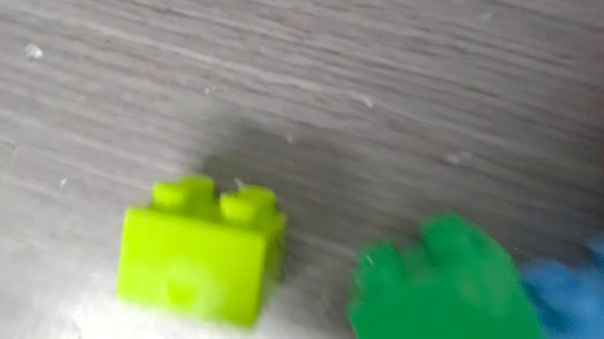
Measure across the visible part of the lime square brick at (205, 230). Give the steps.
True size ~ 2.8 cm
Opposite edges: (189, 315), (214, 184)
Apparent size = sqrt((214 - 189)**2 + (315 - 184)**2) = 133 px
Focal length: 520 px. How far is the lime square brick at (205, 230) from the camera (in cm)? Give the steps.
Depth = focal length * true size / apparent size = 520 * 2.8 / 133 = 10.9 cm
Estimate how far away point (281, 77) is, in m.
0.13
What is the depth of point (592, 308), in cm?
9.1
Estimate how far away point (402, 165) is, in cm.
12.4
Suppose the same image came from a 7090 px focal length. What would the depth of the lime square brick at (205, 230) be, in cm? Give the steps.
Depth = focal length * true size / apparent size = 7090 * 2.8 / 133 = 149.3 cm
